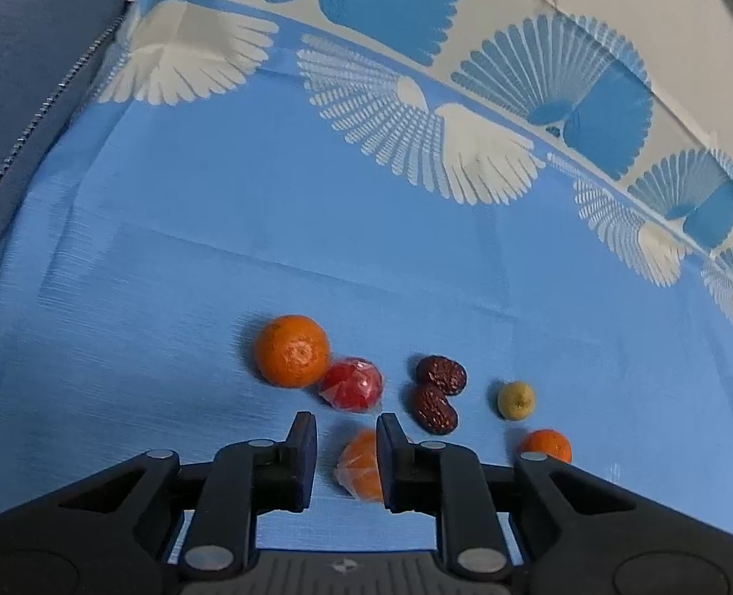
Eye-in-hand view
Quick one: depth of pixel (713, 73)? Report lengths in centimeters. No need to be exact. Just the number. 41
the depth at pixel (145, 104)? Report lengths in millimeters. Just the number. 301
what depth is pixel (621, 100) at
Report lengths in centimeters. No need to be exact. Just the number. 45
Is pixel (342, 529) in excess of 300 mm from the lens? No
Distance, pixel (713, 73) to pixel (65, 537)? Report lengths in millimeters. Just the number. 684
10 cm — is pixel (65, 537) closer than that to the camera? Yes
